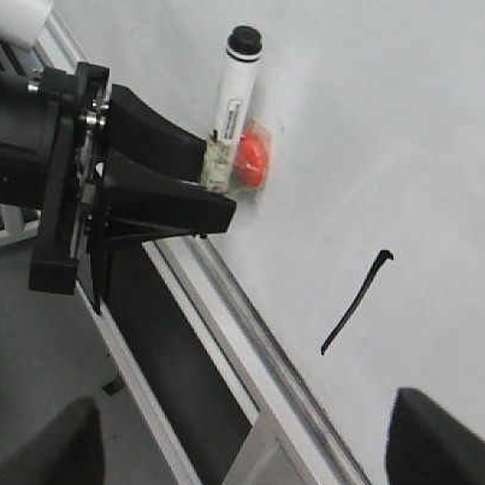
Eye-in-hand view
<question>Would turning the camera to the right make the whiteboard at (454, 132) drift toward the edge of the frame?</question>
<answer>No</answer>
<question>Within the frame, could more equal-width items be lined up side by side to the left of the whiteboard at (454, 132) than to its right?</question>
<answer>Yes</answer>
